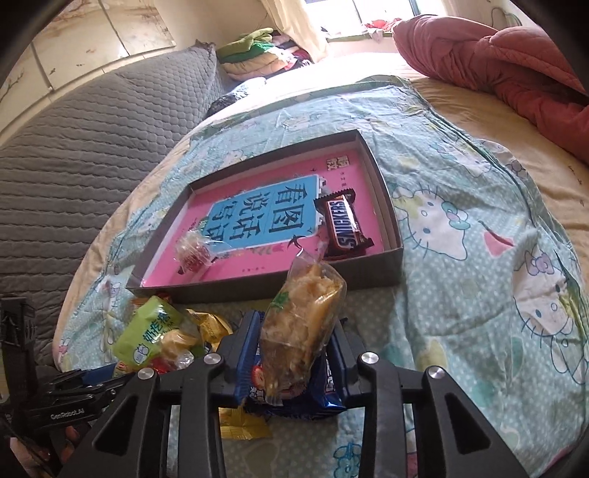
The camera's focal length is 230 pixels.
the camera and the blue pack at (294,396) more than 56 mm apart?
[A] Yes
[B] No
[A] Yes

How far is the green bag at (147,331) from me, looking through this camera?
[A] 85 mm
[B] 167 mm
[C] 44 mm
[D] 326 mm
[B] 167 mm

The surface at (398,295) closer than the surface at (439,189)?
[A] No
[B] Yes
[B] Yes

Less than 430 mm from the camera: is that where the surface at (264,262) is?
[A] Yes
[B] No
[A] Yes

